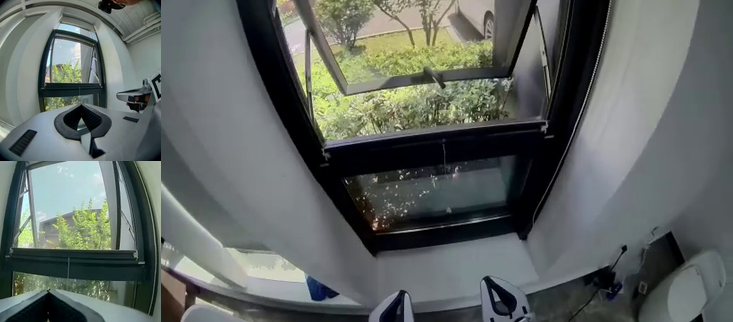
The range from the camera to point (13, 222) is 511 mm.
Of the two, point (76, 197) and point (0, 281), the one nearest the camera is point (0, 281).
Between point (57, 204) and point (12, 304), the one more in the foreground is point (12, 304).
